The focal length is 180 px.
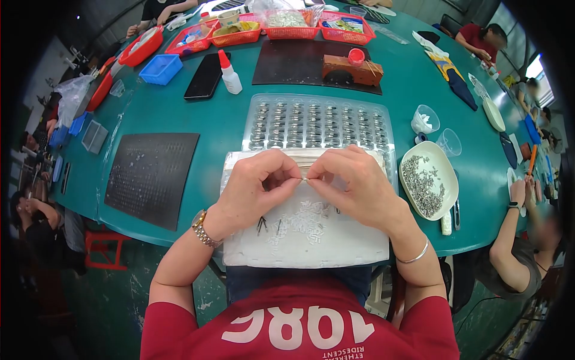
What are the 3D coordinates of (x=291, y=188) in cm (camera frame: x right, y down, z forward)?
(0.1, -0.7, 24.0)

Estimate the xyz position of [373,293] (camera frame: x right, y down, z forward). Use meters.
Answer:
(0.440, 0.534, 0.813)

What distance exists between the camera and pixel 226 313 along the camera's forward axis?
0.254 metres

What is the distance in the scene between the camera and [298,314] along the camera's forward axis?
237 millimetres

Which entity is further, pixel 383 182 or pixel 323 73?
pixel 323 73

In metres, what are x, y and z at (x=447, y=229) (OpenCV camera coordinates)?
(0.319, 0.073, 0.269)

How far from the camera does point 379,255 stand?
0.248 m

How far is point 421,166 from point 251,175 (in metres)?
0.332

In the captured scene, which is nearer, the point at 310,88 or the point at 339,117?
the point at 339,117

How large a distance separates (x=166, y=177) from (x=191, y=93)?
0.685ft

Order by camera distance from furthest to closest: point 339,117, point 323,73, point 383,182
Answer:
point 323,73 → point 339,117 → point 383,182

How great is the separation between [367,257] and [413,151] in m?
0.233

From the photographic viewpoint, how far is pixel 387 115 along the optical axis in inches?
11.94

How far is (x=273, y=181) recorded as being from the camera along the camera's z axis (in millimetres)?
264

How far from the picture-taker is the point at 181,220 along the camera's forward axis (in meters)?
0.300

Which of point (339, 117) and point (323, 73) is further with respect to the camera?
point (323, 73)

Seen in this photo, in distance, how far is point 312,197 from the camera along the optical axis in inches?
10.57

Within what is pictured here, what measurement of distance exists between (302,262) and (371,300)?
0.878 meters

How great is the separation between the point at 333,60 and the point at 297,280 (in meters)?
0.478

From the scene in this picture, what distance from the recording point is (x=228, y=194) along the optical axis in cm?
21.8

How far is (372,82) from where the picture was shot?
1.123ft

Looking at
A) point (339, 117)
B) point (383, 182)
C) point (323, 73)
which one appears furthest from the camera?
point (323, 73)

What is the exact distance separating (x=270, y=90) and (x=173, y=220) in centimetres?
33.1
